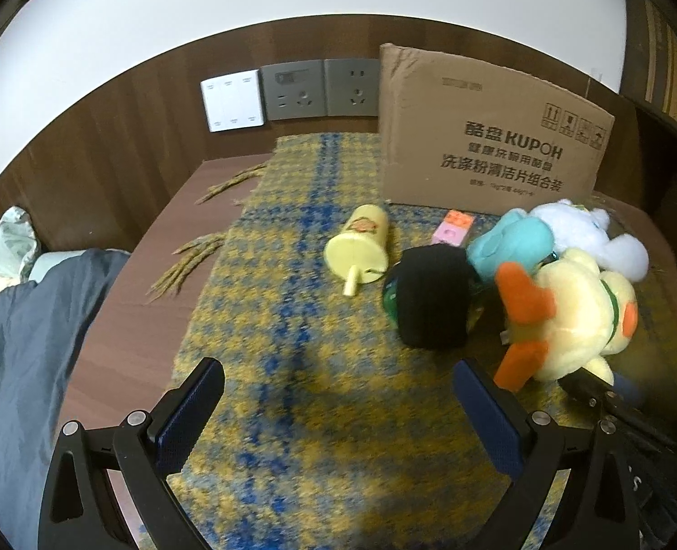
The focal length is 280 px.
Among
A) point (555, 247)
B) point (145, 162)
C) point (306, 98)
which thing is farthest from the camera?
point (145, 162)

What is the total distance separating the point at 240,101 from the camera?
31.6 cm

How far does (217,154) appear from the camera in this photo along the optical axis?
15.36 inches

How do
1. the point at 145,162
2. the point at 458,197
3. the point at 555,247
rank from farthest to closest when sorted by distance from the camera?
the point at 145,162, the point at 458,197, the point at 555,247

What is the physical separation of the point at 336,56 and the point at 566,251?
334 mm

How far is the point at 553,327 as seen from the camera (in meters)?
0.107

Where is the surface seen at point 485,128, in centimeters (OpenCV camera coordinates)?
(12.1, -12.1, 18.4)

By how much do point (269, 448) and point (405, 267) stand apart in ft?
0.395

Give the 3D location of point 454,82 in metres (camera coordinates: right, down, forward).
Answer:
(0.088, -0.147, 0.162)

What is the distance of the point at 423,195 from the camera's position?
247 millimetres

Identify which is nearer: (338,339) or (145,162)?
(338,339)

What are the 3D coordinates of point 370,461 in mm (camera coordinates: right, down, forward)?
(16, 95, 119)

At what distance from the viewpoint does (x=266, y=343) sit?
16.8cm

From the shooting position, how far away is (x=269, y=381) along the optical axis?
0.151 metres

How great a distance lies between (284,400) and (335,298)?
0.077 metres

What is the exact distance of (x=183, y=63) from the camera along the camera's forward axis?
0.270 metres

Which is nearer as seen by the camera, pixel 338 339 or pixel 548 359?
pixel 548 359

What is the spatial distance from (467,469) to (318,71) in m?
0.420

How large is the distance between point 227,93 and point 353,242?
311 mm

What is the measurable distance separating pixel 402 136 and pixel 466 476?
0.241m

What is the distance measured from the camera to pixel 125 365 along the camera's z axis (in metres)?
0.167

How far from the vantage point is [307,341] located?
169 millimetres

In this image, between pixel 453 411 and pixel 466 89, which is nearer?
pixel 453 411
